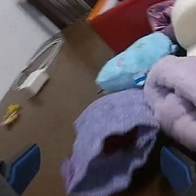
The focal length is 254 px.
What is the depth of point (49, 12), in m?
0.89
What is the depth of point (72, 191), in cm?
15.2
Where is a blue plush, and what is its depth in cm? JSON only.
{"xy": [134, 64], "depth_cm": 24.5}
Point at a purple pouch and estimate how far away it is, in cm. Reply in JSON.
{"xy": [110, 143], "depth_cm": 15.6}
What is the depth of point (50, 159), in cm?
29.6
